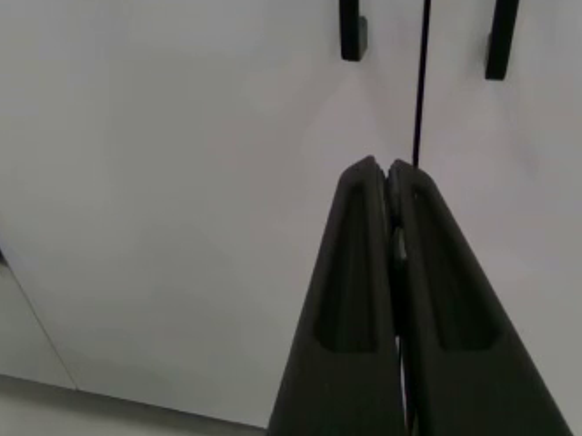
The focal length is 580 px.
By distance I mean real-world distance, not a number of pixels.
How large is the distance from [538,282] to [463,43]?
0.19m

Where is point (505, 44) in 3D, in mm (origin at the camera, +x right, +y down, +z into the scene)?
(104, -83, 264)

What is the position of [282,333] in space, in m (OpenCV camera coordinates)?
(-0.006, 0.104, 0.522)

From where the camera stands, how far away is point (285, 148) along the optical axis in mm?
379

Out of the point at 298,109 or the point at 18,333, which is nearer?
the point at 298,109

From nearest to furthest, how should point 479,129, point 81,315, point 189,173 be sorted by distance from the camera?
point 479,129, point 189,173, point 81,315

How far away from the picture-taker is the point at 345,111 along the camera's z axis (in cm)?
34.7

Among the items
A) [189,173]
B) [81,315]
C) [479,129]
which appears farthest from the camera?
[81,315]

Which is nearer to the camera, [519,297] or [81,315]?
[519,297]

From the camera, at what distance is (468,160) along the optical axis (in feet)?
1.12

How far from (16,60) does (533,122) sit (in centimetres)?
33.6

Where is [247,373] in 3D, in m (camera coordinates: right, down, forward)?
(-0.041, 0.156, 0.585)

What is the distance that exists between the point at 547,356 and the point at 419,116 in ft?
0.77

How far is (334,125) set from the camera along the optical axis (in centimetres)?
35.5

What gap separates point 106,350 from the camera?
63.6 centimetres

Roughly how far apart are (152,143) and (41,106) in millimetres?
84

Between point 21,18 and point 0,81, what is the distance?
0.06 metres

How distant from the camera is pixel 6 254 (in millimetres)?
568

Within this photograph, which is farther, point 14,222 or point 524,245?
point 14,222

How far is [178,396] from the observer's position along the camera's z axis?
65.7cm

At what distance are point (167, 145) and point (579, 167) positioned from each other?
269mm

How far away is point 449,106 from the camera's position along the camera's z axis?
0.32 meters

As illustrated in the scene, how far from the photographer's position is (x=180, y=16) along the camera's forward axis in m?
0.34
